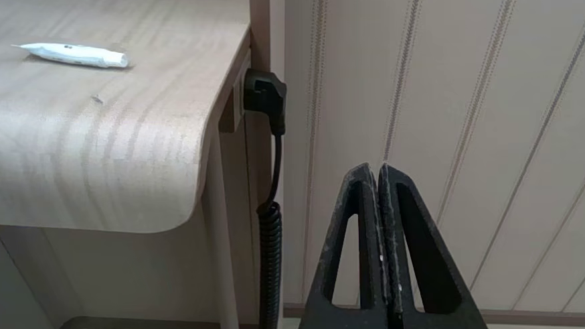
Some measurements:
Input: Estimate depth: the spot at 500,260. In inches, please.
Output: 30.9 in
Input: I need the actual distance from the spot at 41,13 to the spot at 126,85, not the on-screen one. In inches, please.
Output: 6.8 in
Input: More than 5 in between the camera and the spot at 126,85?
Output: Yes
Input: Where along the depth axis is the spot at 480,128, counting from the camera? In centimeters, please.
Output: 61.6 cm
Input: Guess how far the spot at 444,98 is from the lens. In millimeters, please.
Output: 595 mm
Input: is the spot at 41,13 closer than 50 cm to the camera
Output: Yes
